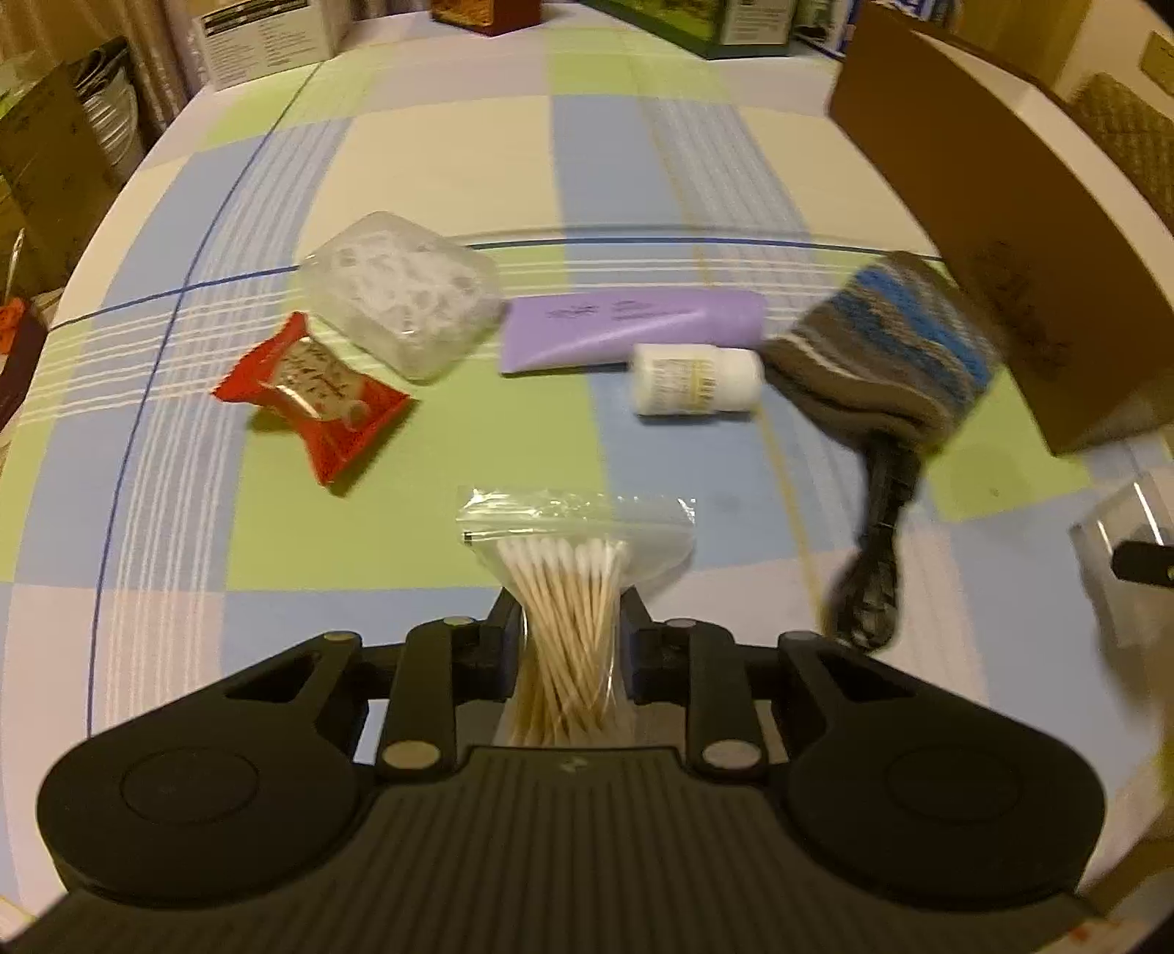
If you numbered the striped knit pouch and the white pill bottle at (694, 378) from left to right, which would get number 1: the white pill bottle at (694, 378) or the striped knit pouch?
the white pill bottle
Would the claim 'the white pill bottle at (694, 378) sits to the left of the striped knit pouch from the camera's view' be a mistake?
no
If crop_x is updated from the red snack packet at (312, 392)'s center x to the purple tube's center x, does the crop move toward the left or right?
right
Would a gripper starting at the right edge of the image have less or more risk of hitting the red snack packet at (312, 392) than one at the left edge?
less
